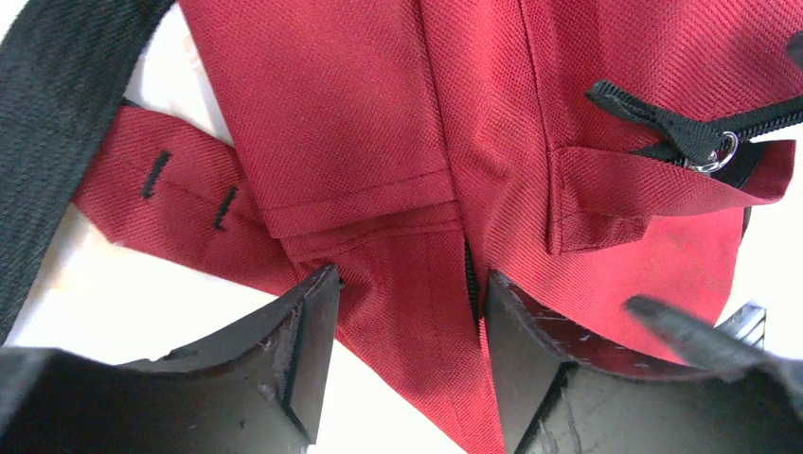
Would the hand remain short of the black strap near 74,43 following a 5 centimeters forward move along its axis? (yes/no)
no

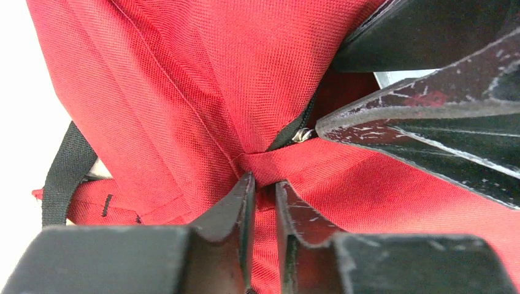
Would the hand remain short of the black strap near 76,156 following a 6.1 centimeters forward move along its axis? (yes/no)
no

